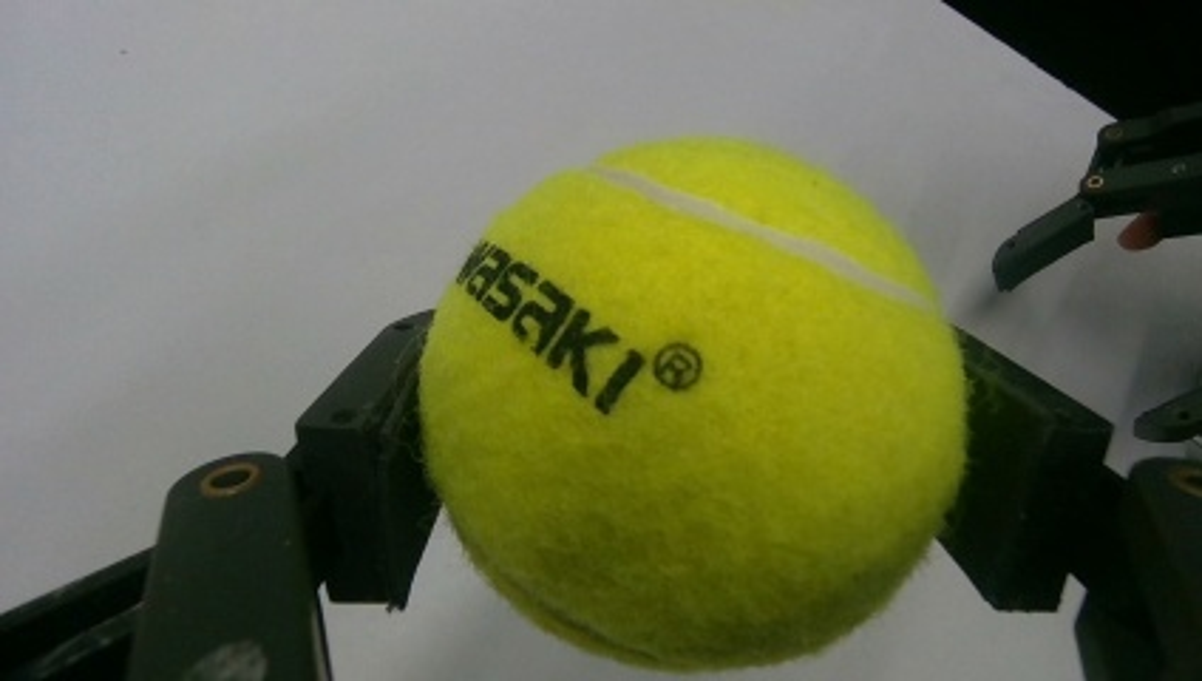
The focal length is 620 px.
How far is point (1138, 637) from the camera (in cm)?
6.3
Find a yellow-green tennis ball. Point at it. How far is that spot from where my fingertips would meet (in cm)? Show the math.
Where the fingertips would meet: at (656, 351), depth: about 11.2 cm
Yellow-green tennis ball: at (695, 375), depth: about 4.4 cm
Ahead = object depth - fingertip depth = 4.4 - 11.2 = -6.8 cm
Right of the fingertips: about -0.3 cm
Down from the fingertips: about 0.1 cm
Distance = sqrt(ahead^2 + right^2 + down^2) = sqrt((-6.8)^2 + (-0.3)^2 + 0.1^2) = 6.8 cm
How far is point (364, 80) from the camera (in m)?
0.254
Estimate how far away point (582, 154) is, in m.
0.266
